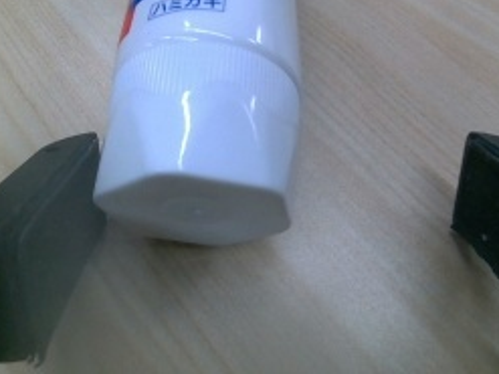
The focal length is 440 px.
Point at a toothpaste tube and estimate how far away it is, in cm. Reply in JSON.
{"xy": [194, 174], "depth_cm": 6.9}
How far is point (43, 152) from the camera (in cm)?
8.2
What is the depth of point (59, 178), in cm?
7.4
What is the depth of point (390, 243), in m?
0.10
